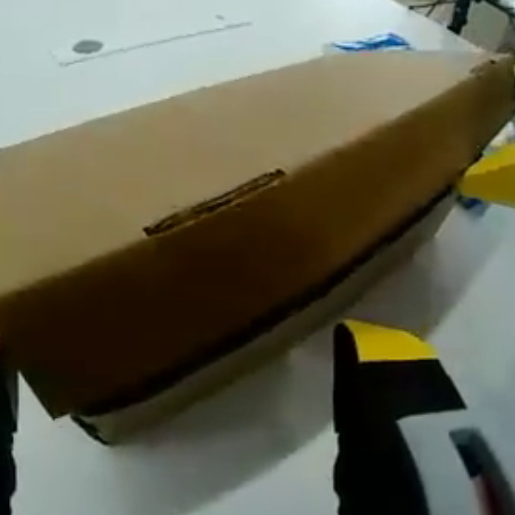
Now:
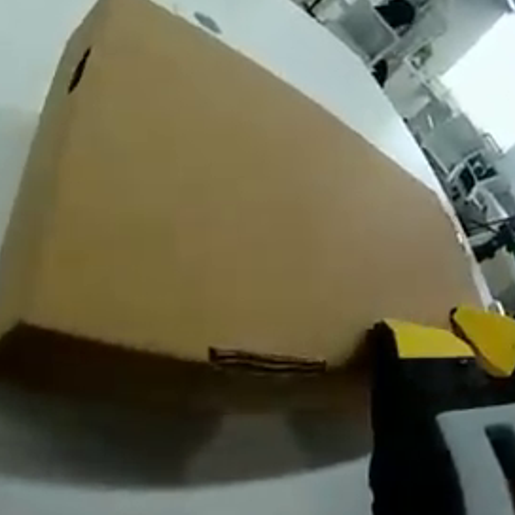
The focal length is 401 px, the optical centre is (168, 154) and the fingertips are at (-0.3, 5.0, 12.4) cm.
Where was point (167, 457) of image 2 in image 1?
[258, 421]
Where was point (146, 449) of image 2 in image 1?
[239, 427]
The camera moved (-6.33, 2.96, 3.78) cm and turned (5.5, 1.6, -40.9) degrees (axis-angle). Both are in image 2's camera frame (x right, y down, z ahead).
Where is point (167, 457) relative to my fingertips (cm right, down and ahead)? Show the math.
Same point in image 1: (258, 421)
Lens distortion: too large to triangulate
Depth by eye: about 13.4 cm
Right of the camera: about -0.1 cm
Down from the camera: about 12.8 cm
Offset = (right, down, depth) - fingertips = (-0.1, 12.8, 13.4) - (-0.3, 5.0, 12.4) = (0.2, 7.8, 1.0) cm
Is that point where the fingertips would close? no
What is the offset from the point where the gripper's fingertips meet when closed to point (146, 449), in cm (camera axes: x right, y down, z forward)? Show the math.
Same point in image 1: (239, 427)
Lens distortion: too large to triangulate
Depth by eye: about 13.3 cm
Right of the camera: about -0.9 cm
Down from the camera: about 12.3 cm
Offset = (right, down, depth) - fingertips = (-0.9, 12.3, 13.3) - (-0.3, 5.0, 12.4) = (-0.6, 7.3, 0.9) cm
Is that point where the fingertips would close? no
